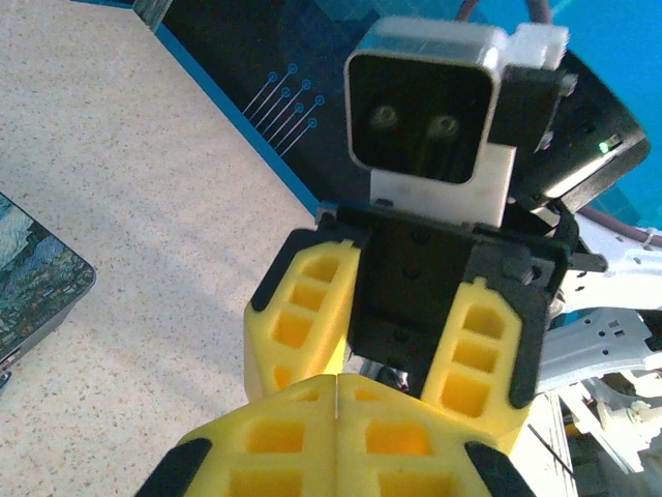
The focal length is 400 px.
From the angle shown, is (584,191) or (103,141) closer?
(584,191)

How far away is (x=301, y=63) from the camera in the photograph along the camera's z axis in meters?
0.711

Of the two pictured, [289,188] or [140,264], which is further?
[289,188]

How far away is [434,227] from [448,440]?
0.299 ft

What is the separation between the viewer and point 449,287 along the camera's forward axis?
15.0 cm

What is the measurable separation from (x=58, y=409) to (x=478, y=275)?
346mm

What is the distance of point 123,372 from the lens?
366mm

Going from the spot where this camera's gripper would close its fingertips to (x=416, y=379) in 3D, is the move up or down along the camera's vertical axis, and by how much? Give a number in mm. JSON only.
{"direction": "down", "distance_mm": 20}

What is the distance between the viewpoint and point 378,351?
6.74 inches

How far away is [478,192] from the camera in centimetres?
14.6

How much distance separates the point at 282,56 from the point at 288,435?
2.465 feet

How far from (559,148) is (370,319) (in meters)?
0.116

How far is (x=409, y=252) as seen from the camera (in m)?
0.150

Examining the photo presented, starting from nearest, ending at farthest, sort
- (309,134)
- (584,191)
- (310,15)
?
(584,191)
(310,15)
(309,134)

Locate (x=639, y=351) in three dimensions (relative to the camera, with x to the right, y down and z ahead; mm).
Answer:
(295, 99, 380)

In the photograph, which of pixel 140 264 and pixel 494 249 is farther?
pixel 140 264

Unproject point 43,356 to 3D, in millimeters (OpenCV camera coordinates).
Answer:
(-237, 90, 329)

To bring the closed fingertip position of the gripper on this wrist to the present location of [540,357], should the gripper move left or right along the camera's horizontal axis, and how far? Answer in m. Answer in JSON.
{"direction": "right", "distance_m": 0.055}

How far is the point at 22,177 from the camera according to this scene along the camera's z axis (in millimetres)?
400

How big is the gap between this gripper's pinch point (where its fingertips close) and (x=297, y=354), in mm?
21

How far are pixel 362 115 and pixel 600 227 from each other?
24.6cm

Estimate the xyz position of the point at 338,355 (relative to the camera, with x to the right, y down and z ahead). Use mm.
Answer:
(3, 39, 146)

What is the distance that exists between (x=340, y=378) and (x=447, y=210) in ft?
0.313

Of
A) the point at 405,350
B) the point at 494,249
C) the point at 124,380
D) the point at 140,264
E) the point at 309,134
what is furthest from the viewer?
the point at 309,134

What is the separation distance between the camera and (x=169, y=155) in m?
0.565

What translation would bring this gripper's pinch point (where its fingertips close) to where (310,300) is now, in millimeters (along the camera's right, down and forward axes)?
(-8, -18, 34)

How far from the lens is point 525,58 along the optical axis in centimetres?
10.7
